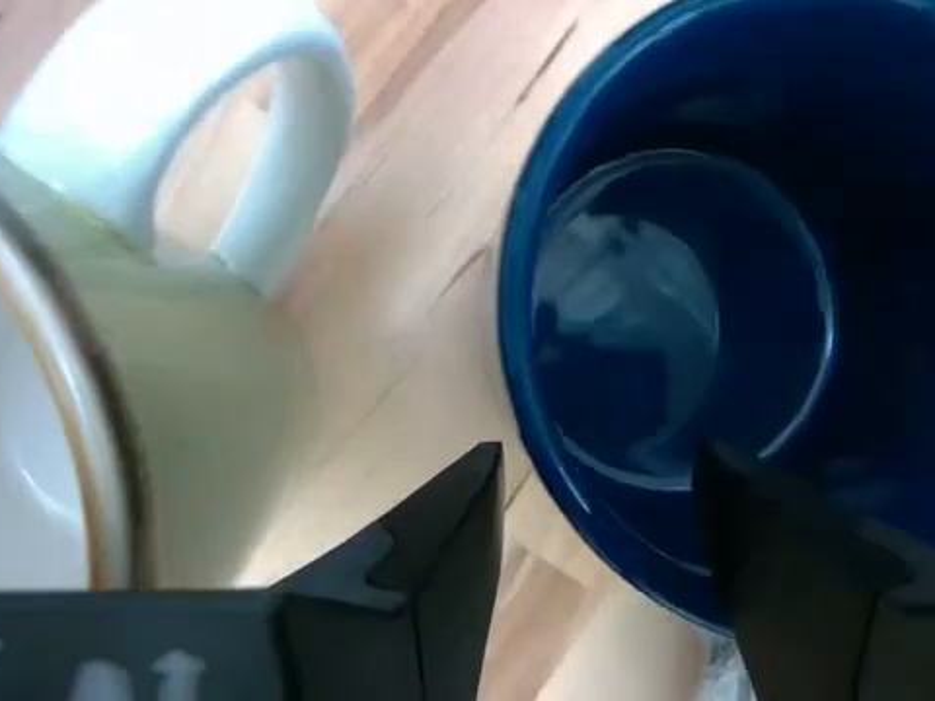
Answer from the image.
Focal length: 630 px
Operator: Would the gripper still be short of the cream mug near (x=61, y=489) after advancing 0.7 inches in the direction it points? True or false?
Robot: True
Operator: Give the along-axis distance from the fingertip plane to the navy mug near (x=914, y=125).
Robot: 1.0 inches
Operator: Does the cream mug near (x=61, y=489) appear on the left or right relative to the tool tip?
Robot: Left
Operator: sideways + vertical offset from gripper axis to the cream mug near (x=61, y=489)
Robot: 5.0 inches to the left, then 1.1 inches down
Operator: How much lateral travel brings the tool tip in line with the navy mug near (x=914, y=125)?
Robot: 2.3 inches to the right
